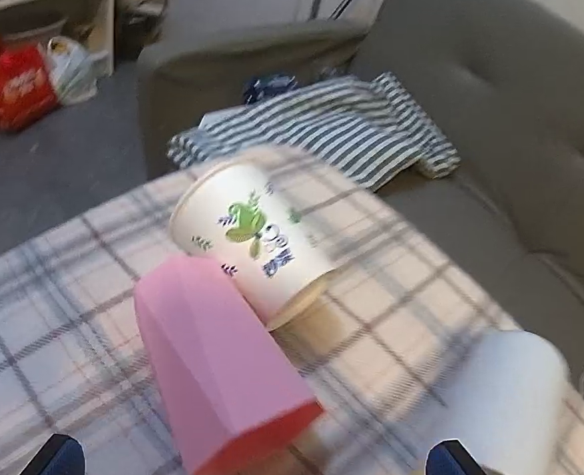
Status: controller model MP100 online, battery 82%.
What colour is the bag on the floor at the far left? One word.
Red
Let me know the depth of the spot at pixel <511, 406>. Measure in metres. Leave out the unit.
0.165
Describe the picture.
A pink faceted object, a patterned paper cup and a white cylinder lie on a plaid-covered table in front of a grey sofa with a striped cloth on it.
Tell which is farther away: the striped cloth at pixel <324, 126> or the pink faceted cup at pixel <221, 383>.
striped cloth
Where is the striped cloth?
The striped cloth is on the sofa.
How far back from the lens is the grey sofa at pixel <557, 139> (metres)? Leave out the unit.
0.682
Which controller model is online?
MP100
